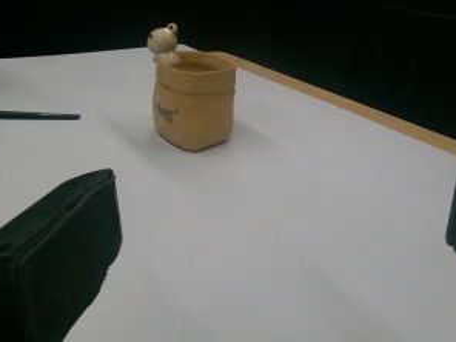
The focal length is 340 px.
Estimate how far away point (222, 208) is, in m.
0.253
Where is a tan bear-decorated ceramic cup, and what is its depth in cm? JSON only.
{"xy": [194, 83], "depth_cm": 28.6}
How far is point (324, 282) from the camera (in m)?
0.202
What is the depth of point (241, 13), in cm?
139.9
